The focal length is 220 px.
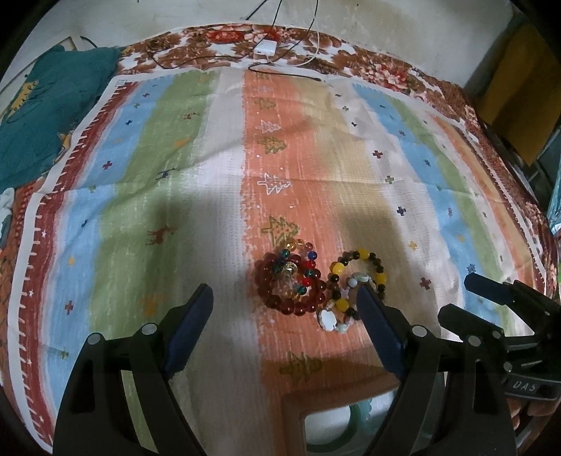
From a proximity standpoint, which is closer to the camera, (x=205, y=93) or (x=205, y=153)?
(x=205, y=153)

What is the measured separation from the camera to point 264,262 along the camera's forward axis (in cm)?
22.3

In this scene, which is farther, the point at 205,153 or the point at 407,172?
the point at 407,172

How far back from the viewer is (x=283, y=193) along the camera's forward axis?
27.3cm

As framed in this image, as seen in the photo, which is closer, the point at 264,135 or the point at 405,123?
the point at 264,135

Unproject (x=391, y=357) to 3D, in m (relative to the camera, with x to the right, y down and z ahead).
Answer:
(0.042, 0.049, 0.066)

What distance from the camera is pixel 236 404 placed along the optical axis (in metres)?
0.146

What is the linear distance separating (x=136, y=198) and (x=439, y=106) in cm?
109.9

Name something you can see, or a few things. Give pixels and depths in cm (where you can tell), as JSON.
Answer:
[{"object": "white adapter", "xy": [265, 47], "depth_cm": 52.3}, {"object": "yellow-and-brown bracelet", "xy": [358, 267]}, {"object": "dark red bracelet", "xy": [281, 298]}, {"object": "teal cloth", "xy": [49, 105]}, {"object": "tan box", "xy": [291, 400], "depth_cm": 15.8}]

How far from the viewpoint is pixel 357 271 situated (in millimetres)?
239

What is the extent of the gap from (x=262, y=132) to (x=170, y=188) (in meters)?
0.178

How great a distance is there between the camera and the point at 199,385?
0.147 m

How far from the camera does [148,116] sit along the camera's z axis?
31.0 centimetres

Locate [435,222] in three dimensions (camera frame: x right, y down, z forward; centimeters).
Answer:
(25.3, -1.5, 29.7)

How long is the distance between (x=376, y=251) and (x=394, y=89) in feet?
2.322

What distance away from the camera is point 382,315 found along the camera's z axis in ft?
0.270

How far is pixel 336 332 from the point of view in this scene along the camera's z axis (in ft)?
0.653

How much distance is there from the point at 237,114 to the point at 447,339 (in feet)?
1.580
